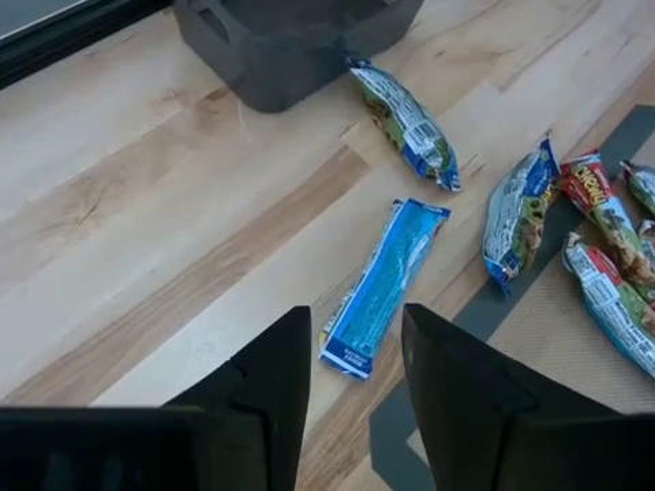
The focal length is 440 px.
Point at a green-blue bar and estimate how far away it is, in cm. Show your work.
Position in the image: (405, 126)
Edges: (356, 57), (458, 190)
Apparent span = √((458 − 356)² + (190 − 57)²) = 168 px
Actual span ≈ 13.7 cm
Depth = focal length × actual span ÷ apparent span = 440 × 13.7 ÷ 168 = 35.9 cm
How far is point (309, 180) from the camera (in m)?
0.329
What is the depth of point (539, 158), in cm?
33.3
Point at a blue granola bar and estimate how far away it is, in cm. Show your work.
Position in the image: (385, 284)
Edges: (338, 368), (421, 202)
Apparent span = √((421 − 338)² + (368 − 202)²) = 186 px
Actual span ≈ 12.8 cm
Depth = focal length × actual span ÷ apparent span = 440 × 12.8 ÷ 186 = 30.3 cm
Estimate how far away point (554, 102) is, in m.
0.395
